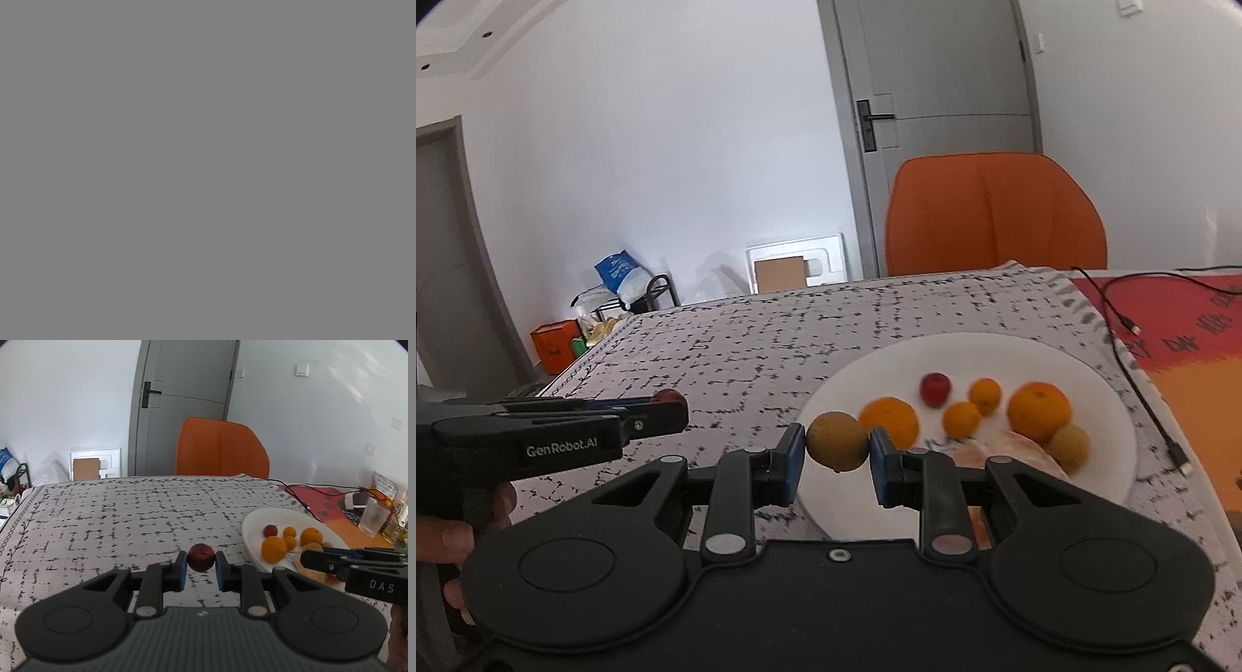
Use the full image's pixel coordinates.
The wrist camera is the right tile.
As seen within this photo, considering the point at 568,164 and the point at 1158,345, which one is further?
the point at 568,164

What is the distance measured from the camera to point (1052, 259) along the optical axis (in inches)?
27.25

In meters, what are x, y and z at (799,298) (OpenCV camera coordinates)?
(-0.055, -0.057, 0.519)

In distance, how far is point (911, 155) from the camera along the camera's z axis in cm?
150.3

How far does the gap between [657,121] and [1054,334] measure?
191.9cm

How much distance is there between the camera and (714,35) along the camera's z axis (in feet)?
4.206

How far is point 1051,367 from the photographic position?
0.804 ft

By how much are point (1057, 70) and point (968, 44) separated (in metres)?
0.417

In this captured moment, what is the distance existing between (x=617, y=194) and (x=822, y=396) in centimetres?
202.0

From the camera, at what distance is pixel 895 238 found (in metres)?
0.677

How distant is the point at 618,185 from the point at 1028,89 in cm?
205.1

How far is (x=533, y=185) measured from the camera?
5.403ft

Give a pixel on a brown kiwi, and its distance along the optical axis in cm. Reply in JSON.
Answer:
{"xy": [838, 441], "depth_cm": 12.1}

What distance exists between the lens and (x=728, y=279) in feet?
5.742

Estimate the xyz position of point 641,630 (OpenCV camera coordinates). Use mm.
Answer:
(-26, 37, 34)

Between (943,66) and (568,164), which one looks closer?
(943,66)

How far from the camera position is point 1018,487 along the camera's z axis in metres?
0.072

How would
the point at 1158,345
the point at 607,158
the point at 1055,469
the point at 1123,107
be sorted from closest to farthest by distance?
the point at 1055,469 < the point at 1158,345 < the point at 1123,107 < the point at 607,158
